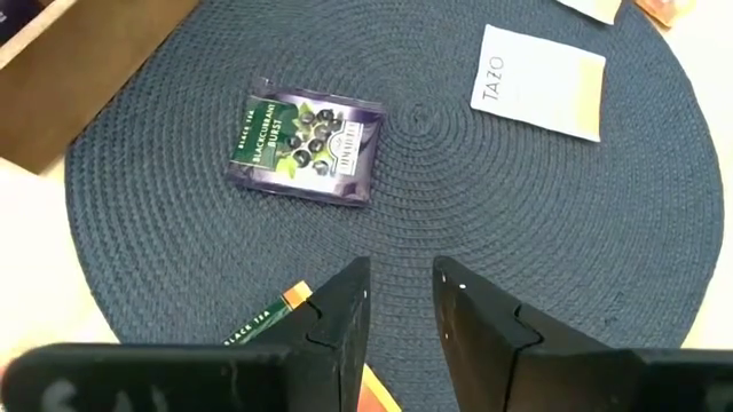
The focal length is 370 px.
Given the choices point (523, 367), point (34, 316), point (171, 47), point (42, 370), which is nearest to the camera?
point (42, 370)

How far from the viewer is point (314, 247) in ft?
0.633

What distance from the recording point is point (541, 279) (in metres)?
0.199

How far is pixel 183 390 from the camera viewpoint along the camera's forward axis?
3.6 centimetres

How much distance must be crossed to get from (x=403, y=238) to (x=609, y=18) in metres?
0.221

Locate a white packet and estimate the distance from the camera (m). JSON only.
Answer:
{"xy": [538, 84], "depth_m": 0.236}

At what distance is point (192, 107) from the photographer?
0.211 metres

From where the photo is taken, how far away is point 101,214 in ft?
0.617

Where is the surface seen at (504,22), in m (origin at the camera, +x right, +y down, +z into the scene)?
(0.092, -0.128, 0.252)

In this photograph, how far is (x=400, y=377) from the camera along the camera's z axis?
17.7 cm

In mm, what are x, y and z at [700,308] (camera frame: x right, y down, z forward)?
(183, 55, 203)

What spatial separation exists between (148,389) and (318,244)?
0.158m

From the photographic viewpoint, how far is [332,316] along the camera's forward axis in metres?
0.068

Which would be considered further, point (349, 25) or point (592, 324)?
point (349, 25)

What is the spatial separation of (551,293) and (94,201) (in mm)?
245

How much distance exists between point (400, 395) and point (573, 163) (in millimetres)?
167

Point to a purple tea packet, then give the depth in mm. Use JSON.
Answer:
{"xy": [305, 144], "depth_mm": 209}

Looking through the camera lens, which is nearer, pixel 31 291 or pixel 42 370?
pixel 42 370

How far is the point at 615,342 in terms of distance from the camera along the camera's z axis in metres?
0.193
